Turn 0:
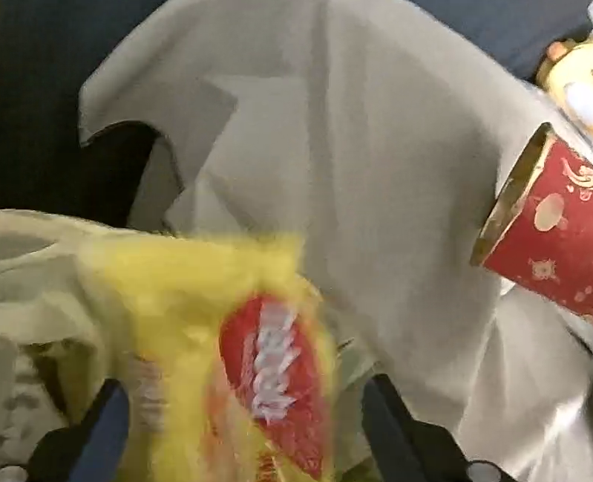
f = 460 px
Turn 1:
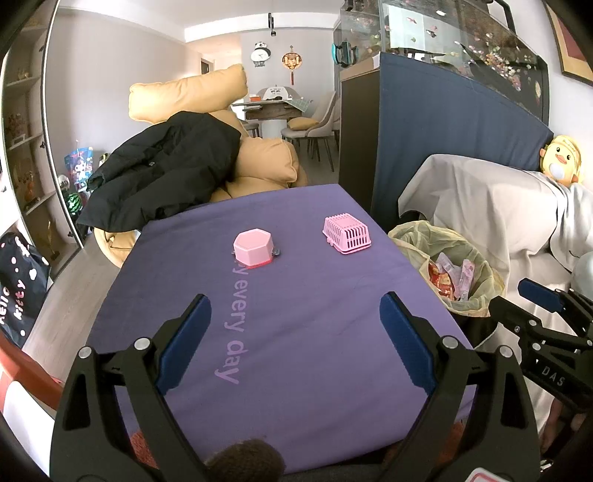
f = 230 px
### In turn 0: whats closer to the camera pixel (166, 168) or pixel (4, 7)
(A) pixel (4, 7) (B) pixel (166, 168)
A

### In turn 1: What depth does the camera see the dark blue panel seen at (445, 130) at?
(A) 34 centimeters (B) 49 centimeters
B

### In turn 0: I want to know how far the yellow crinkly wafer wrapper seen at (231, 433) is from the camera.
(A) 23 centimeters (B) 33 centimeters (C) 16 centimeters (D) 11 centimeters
D

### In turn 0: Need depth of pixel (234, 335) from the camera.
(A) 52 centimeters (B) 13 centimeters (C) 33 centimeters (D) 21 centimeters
B

